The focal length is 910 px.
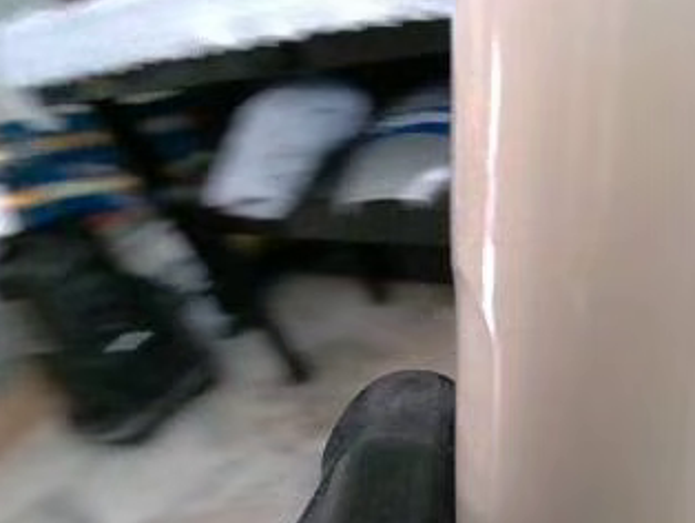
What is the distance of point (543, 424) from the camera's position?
58 millimetres

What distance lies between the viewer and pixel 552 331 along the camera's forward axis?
57 millimetres

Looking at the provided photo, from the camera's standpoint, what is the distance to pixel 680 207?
0.176ft

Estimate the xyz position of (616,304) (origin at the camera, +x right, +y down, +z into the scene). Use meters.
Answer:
(0.017, 0.003, 0.055)

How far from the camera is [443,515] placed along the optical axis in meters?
0.066

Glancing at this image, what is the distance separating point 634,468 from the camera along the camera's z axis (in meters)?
0.056

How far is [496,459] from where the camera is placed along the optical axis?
6.1 centimetres

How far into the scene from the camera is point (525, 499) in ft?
0.196

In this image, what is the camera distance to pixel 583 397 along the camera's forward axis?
5.6 centimetres

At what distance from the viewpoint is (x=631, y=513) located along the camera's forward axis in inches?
2.23
